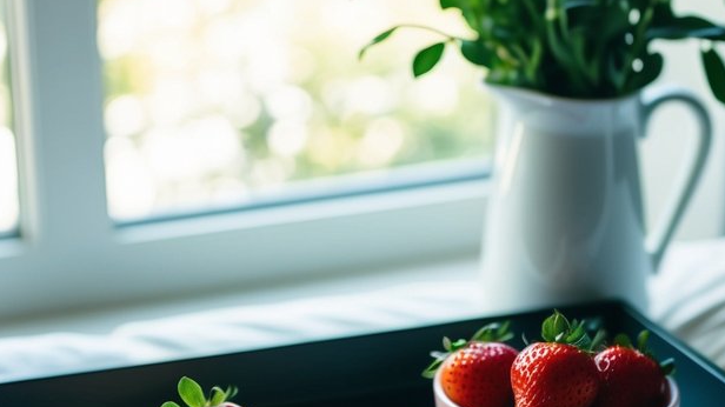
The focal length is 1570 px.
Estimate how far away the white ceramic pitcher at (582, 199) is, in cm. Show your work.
Opposite edges: (490, 185), (698, 185)
Real span ~ 18.0 cm
Span in pixels = 698 - 490 = 208 px
Depth = focal length * real span / span in pixels = 1570 * 18.0 / 208 = 135.9 cm
